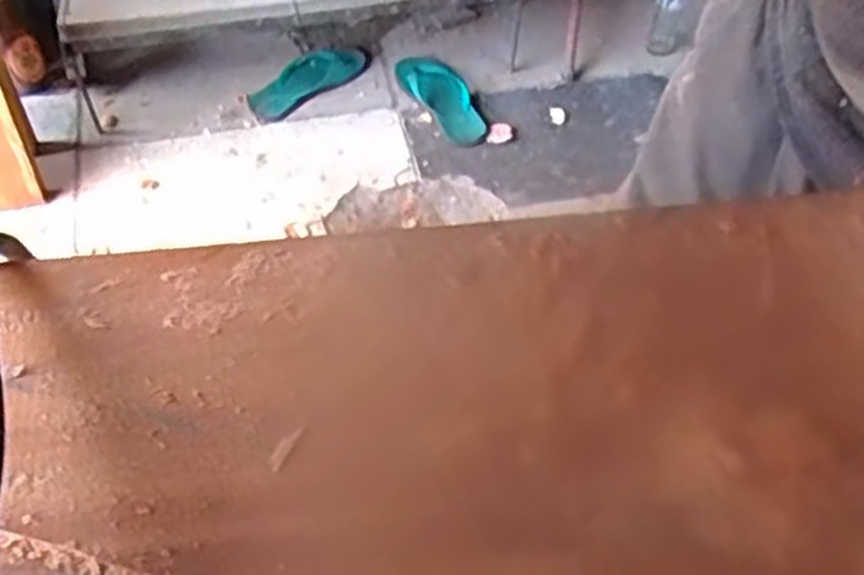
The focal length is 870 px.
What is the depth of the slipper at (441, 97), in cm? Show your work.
Edges: (406, 58), (484, 141)
Actual size across the line of sight ≈ 22.3 cm
Size in pixels = √((484 − 406)² + (141 − 58)²) = 114 px
Distance = focal length × actual size / size in pixels = 870 × 22.3 / 114 = 170.2 cm
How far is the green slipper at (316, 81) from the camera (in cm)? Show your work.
Edges: (250, 112), (363, 50)
Actual size across the line of sight ≈ 25.8 cm
Size in pixels = √((363 − 250)² + (112 − 50)²) = 129 px
Distance = focal length × actual size / size in pixels = 870 × 25.8 / 129 = 174.0 cm
